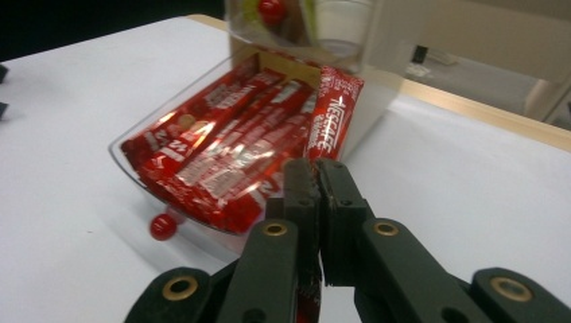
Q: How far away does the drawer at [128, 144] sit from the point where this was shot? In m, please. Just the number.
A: 0.201
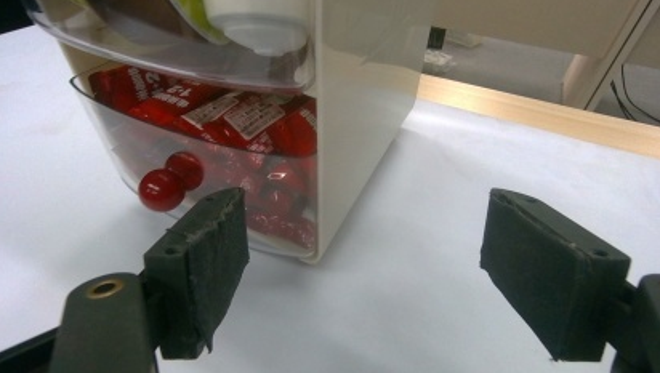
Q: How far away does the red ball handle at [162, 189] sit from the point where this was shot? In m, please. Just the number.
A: 0.137
